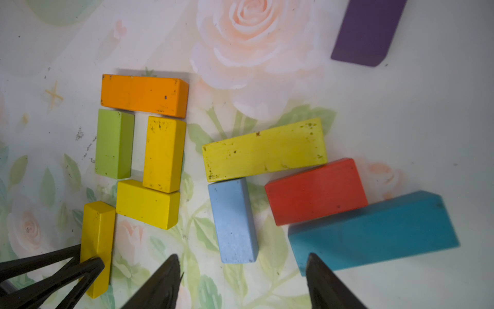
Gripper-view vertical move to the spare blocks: Up.
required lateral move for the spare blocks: Right.
